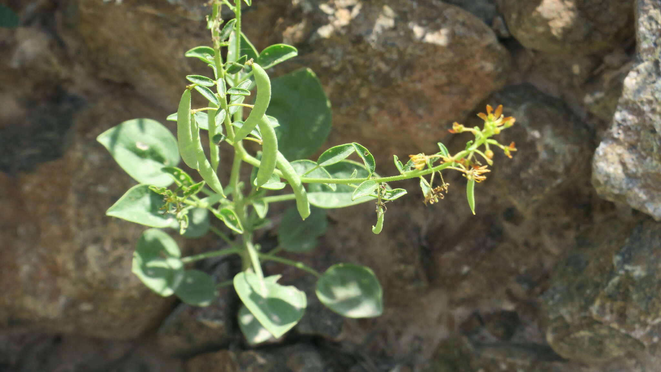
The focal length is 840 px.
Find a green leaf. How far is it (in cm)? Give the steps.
Position in the image: (300, 114)
Opposite edges: (297, 71), (303, 158)
Apparent size = √((303 − 297)² + (158 − 71)²) = 87 px
True size ≈ 4.6 cm
Distance = focal length × true size ÷ apparent size = 840 × 4.6 ÷ 87 = 44.4 cm
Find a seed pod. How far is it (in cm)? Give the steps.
Position in the image: (186, 131)
Opposite edges: (184, 90), (189, 166)
Apparent size = √((189 − 184)² + (166 − 90)²) = 76 px
True size ≈ 3.1 cm
Distance = focal length × true size ÷ apparent size = 840 × 3.1 ÷ 76 = 34.3 cm
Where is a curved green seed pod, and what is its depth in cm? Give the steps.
Position in the image: (205, 162)
Opposite edges: (189, 115), (223, 197)
Apparent size = √((223 − 189)² + (197 − 115)²) = 89 px
True size ≈ 3.7 cm
Distance = focal length × true size ÷ apparent size = 840 × 3.7 ÷ 89 = 34.9 cm
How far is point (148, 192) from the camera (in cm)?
41.4
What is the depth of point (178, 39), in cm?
46.5
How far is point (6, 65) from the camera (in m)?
0.508
